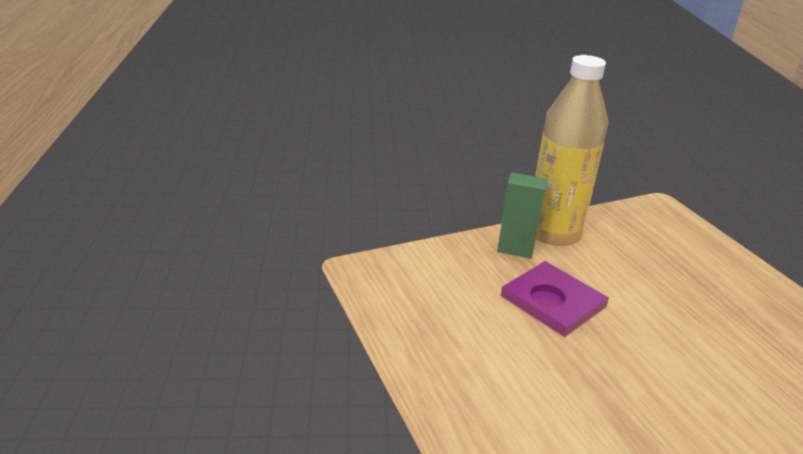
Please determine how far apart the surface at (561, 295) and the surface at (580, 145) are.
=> roughly 14.4 centimetres
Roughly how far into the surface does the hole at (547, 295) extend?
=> roughly 0.8 centimetres
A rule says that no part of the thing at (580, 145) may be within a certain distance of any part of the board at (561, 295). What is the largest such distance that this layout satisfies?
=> roughly 4.7 centimetres
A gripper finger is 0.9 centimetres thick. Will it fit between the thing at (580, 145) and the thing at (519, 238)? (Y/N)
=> Y
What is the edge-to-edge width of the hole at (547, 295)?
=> roughly 3.3 centimetres
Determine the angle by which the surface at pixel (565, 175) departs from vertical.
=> roughly 0 deg
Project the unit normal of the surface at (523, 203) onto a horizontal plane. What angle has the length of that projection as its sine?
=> roughly 90 deg
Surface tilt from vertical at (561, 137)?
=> roughly 0 deg
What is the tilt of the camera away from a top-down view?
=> roughly 57 deg
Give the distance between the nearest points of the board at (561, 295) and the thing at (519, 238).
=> roughly 1.9 centimetres
